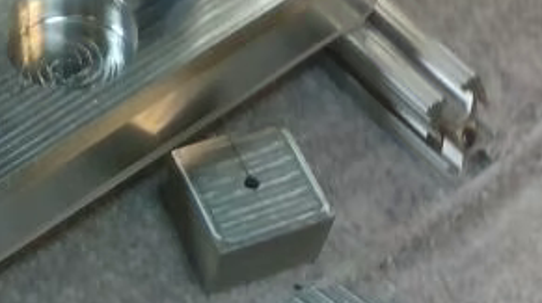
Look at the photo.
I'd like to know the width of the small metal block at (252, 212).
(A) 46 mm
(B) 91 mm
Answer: (A)
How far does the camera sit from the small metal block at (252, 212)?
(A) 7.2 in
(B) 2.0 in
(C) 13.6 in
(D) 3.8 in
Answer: (C)
